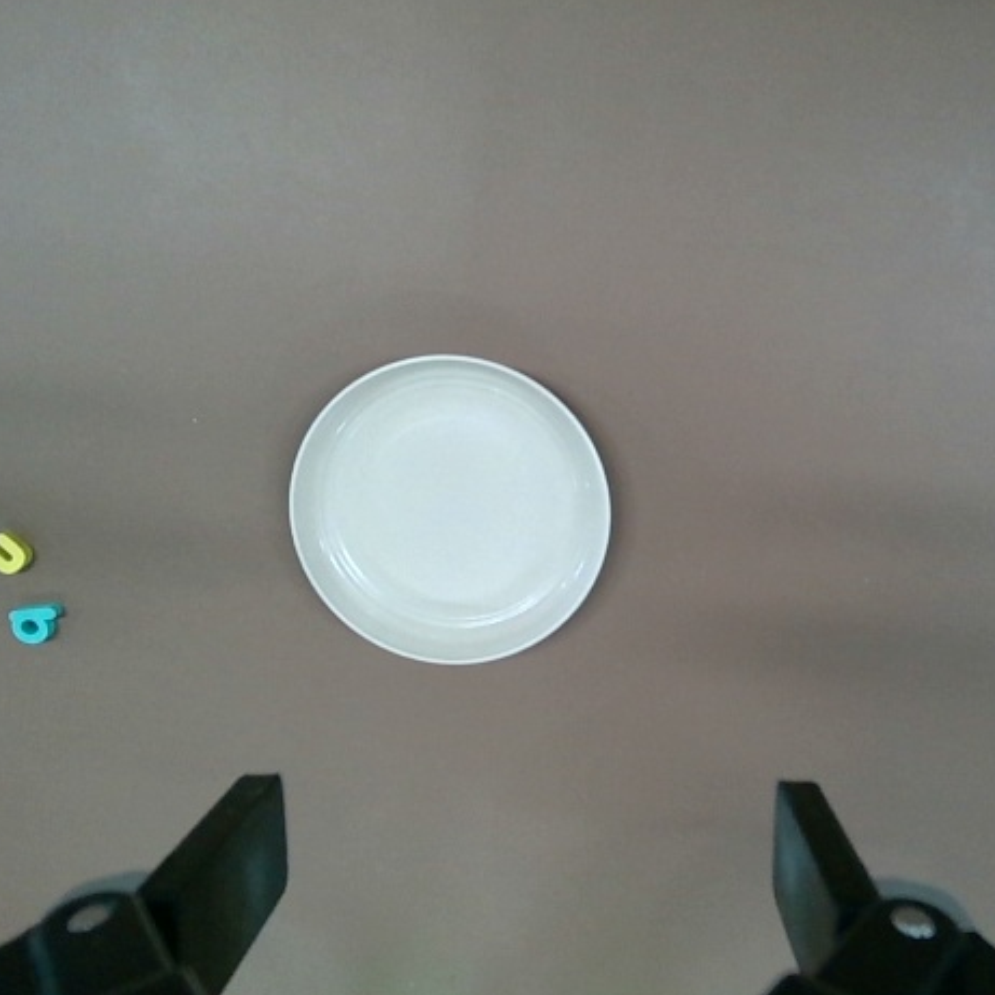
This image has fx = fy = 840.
Query: Relative move from jaws to the beige plate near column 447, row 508?
A. right 7.9 cm, up 0.8 cm, forward 38.0 cm
B. left 7.9 cm, up 0.8 cm, forward 38.0 cm
Result: B
